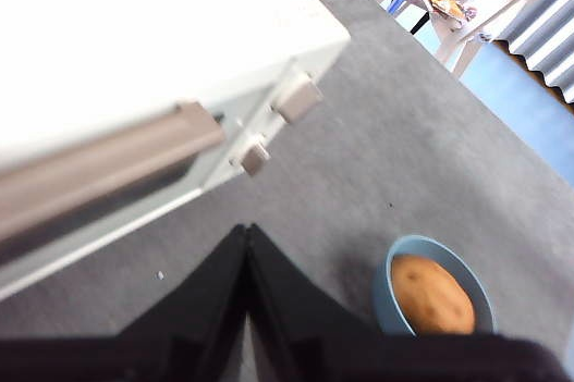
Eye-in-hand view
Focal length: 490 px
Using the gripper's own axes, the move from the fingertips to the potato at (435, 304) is 16.7 cm right, 22.0 cm down and 25.8 cm forward.
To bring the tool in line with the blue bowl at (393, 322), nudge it right.
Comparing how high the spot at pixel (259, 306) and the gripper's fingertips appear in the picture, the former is lower.
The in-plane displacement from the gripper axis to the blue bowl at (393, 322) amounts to 12.6 cm right and 22.4 cm down.
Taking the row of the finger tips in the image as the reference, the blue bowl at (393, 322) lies below it.
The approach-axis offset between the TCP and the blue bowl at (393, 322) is 23.9 cm.
